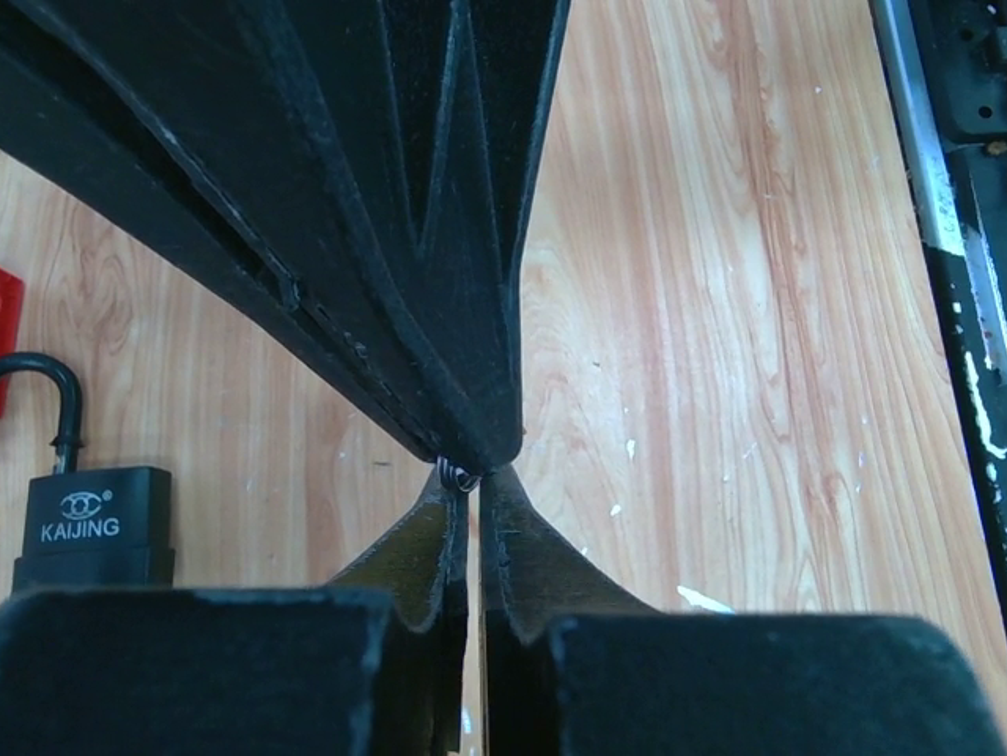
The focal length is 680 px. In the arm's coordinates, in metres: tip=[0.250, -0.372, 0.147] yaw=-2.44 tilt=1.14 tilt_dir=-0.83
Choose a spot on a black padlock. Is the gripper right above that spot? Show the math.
Black padlock: pixel (96, 511)
Spot straight below the gripper: (476, 463)
Offset right in the picture ≈ -0.154 m
Offset up in the picture ≈ -0.004 m
Picture right, in the arm's axes = (cos(yaw), sin(yaw)) = (cos(-2.44), sin(-2.44)) = (-0.764, -0.645)
Picture up, in the arm's axes = (-sin(yaw), cos(yaw)) = (0.645, -0.764)
Move = offset right × picture right + offset up × picture up = -0.154 × (-0.764, -0.645) + (-0.004) × (0.645, -0.764) = (0.115, 0.102) m
Goal = tip + move = (0.250, -0.372) + (0.115, 0.102) = (0.365, -0.270) m
Length of the move = √(0.115² + 0.102²) = 0.154 m
Lined up (within 0.02 m)? 0.154 ≥ 0.02, so no
